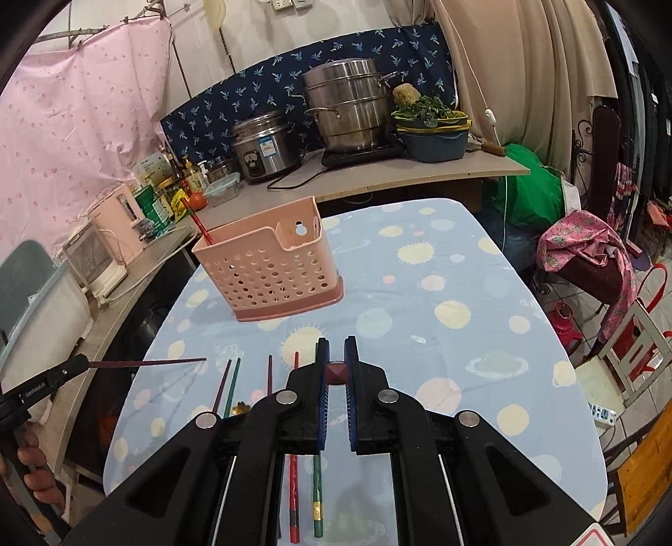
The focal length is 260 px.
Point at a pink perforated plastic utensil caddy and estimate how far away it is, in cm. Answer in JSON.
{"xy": [271, 264], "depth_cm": 34.2}
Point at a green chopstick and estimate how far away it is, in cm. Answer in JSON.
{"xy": [229, 400], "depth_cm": 29.4}
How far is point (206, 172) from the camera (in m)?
1.066
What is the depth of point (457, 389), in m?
0.233
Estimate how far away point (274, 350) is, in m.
0.345
